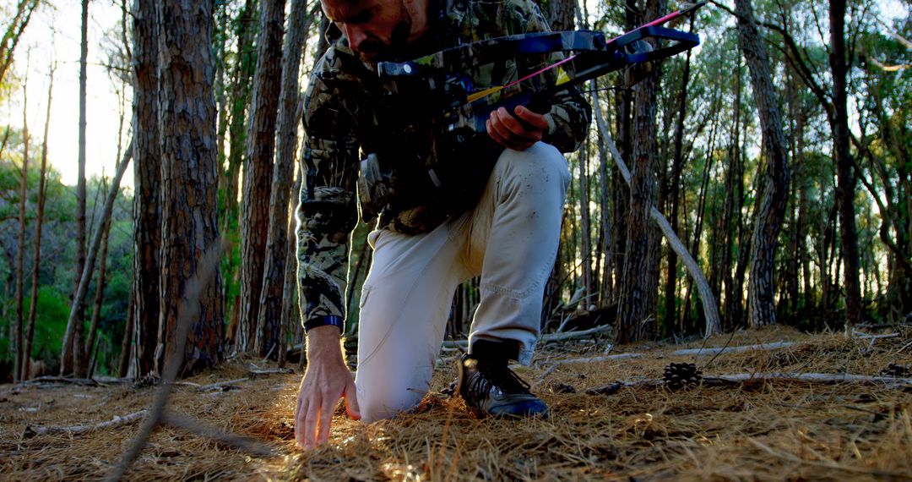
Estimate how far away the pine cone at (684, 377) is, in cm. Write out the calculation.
Edges: (662, 376), (702, 376)
Physical size ≈ 12.6 cm
Apparent size = 702 − 662 = 40 px
Focal length ≈ 580 px
Distance = focal length × physical size / apparent size = 580 × 12.6 / 40 = 182.7 cm
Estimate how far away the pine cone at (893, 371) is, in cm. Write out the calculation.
Edges: (879, 371), (911, 372)
Physical size ≈ 9.5 cm
Apparent size = √((911 − 879)² + (372 − 371)²) = 32 px
Distance = focal length × physical size / apparent size = 580 × 9.5 / 32 = 172.2 cm
